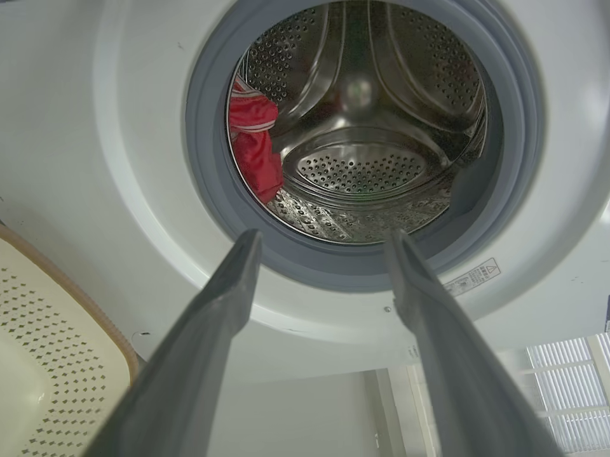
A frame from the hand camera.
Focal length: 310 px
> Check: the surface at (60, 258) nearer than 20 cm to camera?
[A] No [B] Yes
A
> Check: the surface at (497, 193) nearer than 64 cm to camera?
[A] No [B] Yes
B
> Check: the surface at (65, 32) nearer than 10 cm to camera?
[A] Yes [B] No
B
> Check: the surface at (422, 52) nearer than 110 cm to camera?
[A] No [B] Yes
B
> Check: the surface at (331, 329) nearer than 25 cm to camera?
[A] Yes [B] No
B
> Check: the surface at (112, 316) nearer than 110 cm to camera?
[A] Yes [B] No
A
